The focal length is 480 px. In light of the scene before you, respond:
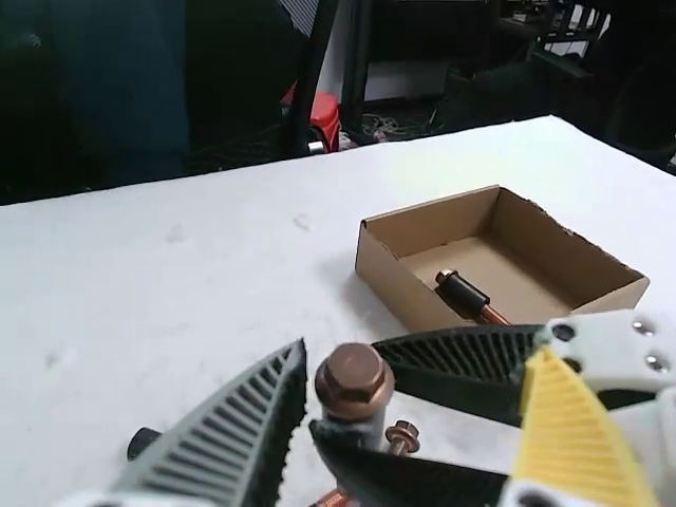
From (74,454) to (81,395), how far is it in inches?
1.50

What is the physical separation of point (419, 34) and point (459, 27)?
188 mm

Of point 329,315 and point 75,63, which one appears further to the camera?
point 75,63

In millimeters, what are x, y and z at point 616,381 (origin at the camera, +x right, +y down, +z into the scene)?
(64, 30, 111)

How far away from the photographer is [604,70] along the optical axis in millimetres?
1360

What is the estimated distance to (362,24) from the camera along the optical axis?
5.734ft

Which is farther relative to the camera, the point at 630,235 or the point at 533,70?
the point at 533,70

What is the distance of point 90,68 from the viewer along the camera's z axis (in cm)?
43.9

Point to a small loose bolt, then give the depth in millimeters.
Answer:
[401, 435], 262 millimeters

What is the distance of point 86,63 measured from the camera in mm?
436

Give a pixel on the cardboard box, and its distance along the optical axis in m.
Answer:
(380, 255), 0.350 m

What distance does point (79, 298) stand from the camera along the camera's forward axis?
0.34 meters

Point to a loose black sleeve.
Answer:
[143,442]

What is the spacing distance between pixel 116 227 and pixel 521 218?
0.35 metres

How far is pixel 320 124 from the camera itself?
4.390 ft

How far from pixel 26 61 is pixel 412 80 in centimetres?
186.8

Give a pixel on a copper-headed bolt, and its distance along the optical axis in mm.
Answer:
(354, 376), 123 mm

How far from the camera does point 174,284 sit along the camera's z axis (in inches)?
14.25

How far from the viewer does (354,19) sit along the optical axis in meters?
1.75

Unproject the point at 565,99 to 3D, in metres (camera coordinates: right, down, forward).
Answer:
(0.693, -0.477, 1.472)
